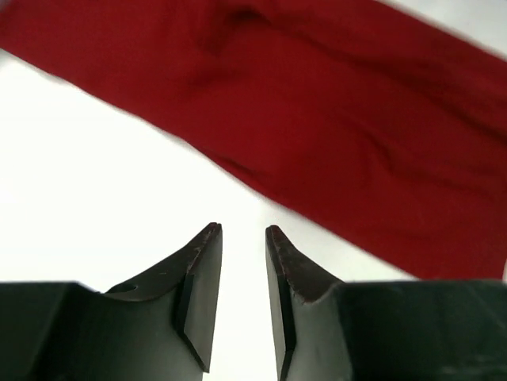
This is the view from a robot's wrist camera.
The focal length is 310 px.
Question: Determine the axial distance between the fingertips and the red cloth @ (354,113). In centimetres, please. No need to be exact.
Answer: 19 centimetres

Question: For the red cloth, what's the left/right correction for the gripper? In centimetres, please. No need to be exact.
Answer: right by 11 centimetres

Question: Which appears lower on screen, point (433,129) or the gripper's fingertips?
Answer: the gripper's fingertips

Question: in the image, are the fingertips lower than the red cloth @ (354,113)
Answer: yes

